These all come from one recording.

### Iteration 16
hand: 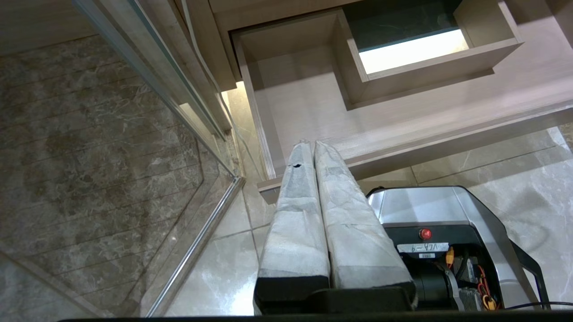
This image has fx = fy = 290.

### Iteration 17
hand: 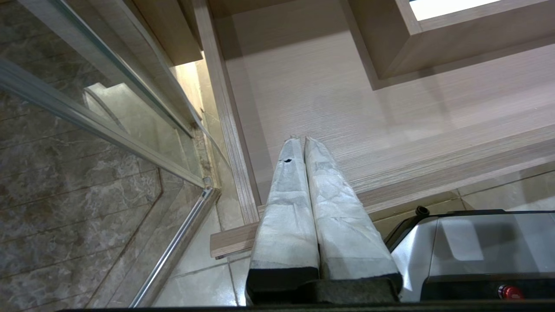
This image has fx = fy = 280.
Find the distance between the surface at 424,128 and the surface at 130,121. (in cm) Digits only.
43.5
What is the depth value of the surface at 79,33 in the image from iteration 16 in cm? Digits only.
105.0
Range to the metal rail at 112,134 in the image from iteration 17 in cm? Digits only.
28.4
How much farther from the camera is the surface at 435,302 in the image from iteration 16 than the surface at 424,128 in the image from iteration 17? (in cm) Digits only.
25.0
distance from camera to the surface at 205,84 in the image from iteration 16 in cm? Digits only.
66.0
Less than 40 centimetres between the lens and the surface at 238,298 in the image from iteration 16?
no
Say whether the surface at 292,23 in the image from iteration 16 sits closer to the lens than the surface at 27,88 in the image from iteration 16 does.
yes
